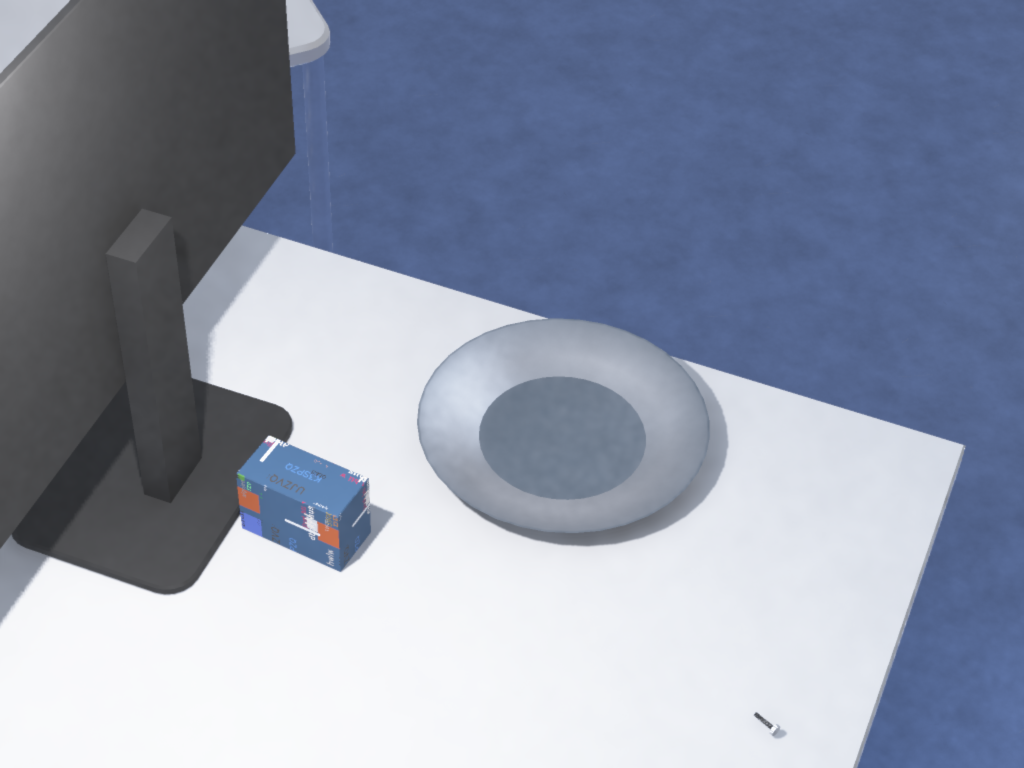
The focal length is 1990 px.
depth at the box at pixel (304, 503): 1.57m
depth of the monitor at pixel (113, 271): 1.47m
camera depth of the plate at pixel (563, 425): 1.73m
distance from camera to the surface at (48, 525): 1.63m
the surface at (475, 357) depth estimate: 1.76m
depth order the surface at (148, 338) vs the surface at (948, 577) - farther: the surface at (948, 577)
